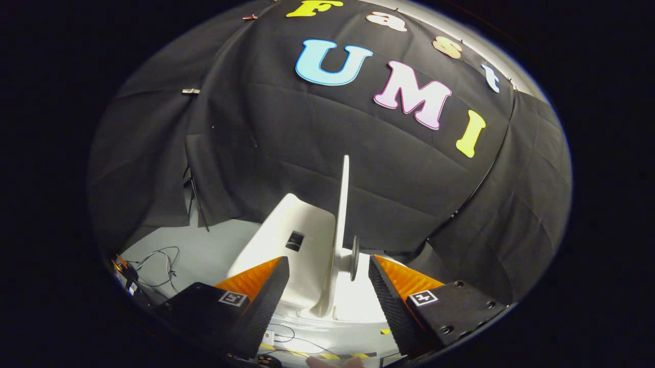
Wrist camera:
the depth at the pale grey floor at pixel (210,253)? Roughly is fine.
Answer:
72 cm.
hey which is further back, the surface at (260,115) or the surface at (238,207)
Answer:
The surface at (238,207).
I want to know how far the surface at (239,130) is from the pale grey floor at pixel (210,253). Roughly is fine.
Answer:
81 cm.
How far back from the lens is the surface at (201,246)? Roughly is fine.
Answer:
73 cm.
